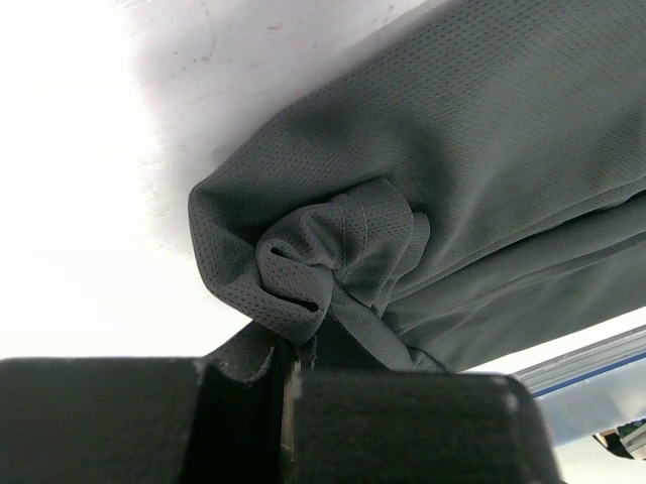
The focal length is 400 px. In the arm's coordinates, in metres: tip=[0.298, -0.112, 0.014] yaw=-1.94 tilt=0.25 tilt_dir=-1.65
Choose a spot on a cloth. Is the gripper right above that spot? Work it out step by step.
Cloth: at (445, 202)
Going straight down, the gripper lands at: (303, 283)
Gap right in the image ~ 0.047 m
Gap up in the image ~ 0.037 m
Image right, in the arm's axes = (cos(yaw), sin(yaw)) = (cos(-1.94), sin(-1.94)) = (-0.361, -0.933)
Image up, in the arm's axes = (-sin(yaw), cos(yaw)) = (0.933, -0.361)
Move = gap right * image right + gap up * image up = 0.047 * (-0.361, -0.933) + 0.037 * (0.933, -0.361) = (0.018, -0.057) m
New position = tip + move = (0.298, -0.112) + (0.018, -0.057) = (0.316, -0.169) m
Distance to move = sqrt(0.018**2 + (-0.057)**2) = 0.060 m
Lined up (within 0.02 m)? 0.060 >= 0.02, so no
